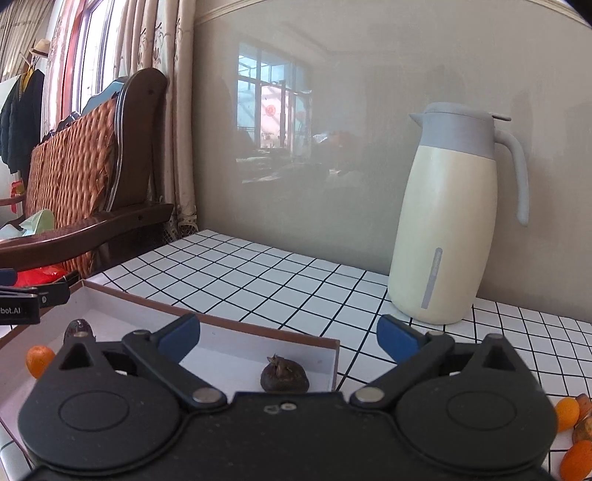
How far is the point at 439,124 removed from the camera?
0.845ft

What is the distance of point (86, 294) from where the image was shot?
0.971ft

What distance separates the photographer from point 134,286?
38.3 centimetres

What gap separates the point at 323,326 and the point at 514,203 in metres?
0.355

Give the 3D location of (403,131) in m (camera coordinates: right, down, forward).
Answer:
(0.183, -0.193, 0.388)

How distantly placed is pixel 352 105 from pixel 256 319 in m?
0.373

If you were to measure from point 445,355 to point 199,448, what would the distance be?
74mm

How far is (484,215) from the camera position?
26.1 cm

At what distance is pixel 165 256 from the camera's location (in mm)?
488

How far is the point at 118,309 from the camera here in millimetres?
288

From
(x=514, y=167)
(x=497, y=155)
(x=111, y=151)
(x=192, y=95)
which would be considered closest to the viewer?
(x=514, y=167)

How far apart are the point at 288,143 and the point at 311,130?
55 mm

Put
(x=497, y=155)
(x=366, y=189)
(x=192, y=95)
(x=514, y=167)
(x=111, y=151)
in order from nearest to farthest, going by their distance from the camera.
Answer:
(x=514, y=167) → (x=497, y=155) → (x=366, y=189) → (x=111, y=151) → (x=192, y=95)

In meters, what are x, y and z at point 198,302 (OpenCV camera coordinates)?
(-0.123, 0.069, 0.358)

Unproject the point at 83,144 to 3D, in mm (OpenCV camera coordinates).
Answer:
(-579, -303, 577)

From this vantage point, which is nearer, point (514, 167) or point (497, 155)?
point (514, 167)

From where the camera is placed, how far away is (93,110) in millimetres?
553

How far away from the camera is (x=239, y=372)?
0.243 m

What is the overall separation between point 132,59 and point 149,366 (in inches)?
32.99

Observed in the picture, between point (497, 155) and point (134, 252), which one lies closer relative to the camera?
point (497, 155)

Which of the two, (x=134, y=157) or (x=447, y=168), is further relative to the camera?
(x=134, y=157)

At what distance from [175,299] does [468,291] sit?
391 mm

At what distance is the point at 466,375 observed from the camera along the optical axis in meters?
0.057
